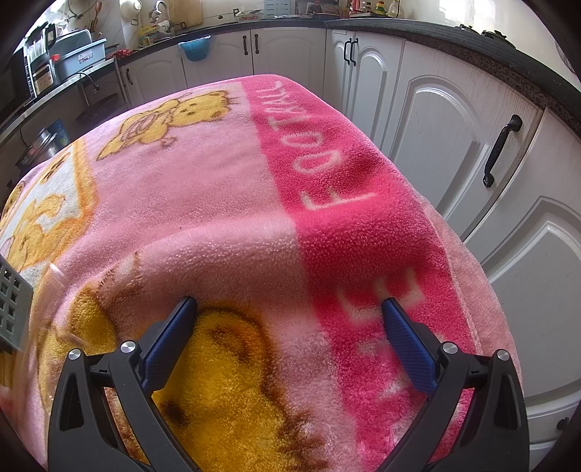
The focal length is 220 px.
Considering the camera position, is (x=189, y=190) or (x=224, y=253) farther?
(x=189, y=190)

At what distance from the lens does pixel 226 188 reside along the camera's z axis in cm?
13.9

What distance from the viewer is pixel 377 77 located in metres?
0.505

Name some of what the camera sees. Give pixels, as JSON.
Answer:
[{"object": "dark countertop", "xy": [435, 32]}, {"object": "grey basket", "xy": [11, 309]}]

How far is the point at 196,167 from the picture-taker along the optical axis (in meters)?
0.156

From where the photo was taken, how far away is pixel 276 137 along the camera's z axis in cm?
17.7

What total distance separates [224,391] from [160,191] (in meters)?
0.135

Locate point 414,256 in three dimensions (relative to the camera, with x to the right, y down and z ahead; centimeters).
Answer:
(6.3, 0.9, 9.9)

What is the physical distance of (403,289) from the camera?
0.096 meters

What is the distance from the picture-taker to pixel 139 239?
0.112 meters

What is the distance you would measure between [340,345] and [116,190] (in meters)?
0.199

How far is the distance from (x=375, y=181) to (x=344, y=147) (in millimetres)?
46

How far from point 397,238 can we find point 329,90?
4.053 feet

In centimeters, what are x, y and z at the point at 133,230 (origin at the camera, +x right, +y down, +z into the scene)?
(-9.8, -0.5, 11.7)

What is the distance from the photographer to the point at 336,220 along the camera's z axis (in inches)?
3.99

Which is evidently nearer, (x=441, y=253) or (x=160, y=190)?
(x=441, y=253)

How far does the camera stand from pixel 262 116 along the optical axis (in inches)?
8.15

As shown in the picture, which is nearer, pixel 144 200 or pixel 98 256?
pixel 98 256
